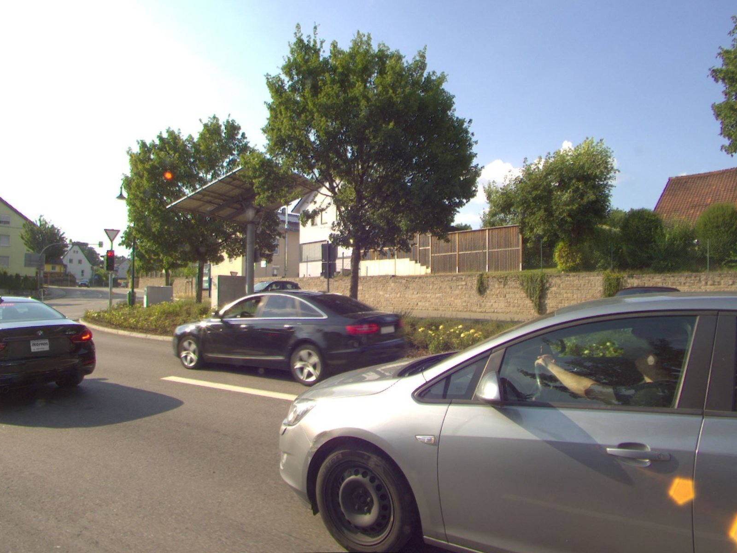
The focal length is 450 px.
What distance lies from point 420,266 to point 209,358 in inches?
939

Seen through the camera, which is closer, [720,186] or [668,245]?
[668,245]

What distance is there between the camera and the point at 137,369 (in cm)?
828

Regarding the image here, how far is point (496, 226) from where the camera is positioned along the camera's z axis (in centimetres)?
2824

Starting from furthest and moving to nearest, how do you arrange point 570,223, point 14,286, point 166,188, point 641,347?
1. point 14,286
2. point 570,223
3. point 166,188
4. point 641,347

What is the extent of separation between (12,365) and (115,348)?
20.0 feet

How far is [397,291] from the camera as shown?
2890 centimetres

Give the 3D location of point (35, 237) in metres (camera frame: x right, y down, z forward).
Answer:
(-39.74, -4.51, 52.59)

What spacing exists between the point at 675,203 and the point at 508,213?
20.6 m

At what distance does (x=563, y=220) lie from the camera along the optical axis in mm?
22245

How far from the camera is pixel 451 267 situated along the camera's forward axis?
94.2ft

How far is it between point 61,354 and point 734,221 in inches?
880

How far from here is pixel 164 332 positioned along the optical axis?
13.5m

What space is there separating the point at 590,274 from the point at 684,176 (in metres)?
25.8

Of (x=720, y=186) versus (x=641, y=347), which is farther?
(x=720, y=186)

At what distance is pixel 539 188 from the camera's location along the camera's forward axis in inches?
838

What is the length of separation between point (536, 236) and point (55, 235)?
55.9 m

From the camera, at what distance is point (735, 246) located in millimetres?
18167

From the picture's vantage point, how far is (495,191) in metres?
23.4

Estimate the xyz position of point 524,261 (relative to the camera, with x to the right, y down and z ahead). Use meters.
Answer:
(9.79, -0.93, 28.79)

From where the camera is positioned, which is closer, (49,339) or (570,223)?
(49,339)

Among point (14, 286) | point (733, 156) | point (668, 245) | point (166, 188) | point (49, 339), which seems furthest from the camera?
point (14, 286)

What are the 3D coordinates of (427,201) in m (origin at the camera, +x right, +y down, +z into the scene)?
(1.33, -1.61, 10.26)
